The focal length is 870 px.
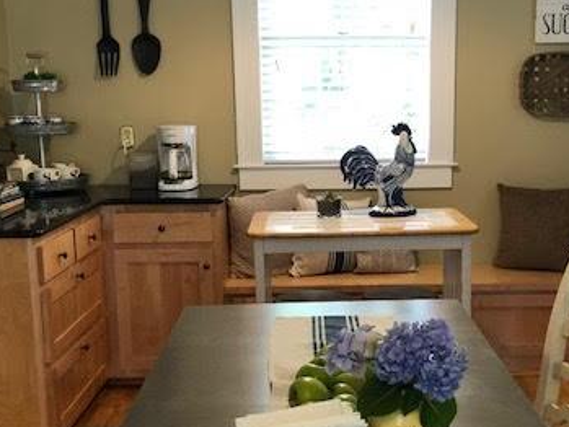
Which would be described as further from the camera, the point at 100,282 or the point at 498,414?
the point at 100,282

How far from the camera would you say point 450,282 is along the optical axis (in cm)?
374

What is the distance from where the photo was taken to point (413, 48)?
4340 mm

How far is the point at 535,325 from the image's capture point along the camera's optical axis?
4.00m

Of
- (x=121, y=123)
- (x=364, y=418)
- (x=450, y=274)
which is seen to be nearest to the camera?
(x=364, y=418)

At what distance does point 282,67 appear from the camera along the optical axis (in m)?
4.37

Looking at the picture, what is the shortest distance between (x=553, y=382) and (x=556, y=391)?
0.03m

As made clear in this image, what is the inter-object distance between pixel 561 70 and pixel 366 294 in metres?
1.53

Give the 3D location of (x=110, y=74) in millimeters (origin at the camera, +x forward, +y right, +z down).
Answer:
(4379, -852, -682)

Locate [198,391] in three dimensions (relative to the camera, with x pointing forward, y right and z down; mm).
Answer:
(1699, -169, 350)

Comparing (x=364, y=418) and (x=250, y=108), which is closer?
(x=364, y=418)

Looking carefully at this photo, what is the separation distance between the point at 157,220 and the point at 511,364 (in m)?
1.78

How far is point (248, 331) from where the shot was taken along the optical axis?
2.08 m

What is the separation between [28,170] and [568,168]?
8.63ft

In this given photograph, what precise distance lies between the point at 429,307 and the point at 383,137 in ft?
7.29

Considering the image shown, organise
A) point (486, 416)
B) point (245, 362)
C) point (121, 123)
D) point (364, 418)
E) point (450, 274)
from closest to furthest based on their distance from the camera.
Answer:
1. point (364, 418)
2. point (486, 416)
3. point (245, 362)
4. point (450, 274)
5. point (121, 123)

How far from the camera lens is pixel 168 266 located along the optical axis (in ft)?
13.1

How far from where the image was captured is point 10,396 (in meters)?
3.19

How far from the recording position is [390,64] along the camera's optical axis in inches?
171

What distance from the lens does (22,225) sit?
3.15m

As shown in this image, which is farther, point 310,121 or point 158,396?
point 310,121

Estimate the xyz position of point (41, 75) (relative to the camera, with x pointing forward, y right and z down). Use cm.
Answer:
(412, -111, -63)

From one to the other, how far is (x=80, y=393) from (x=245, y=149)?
4.84ft
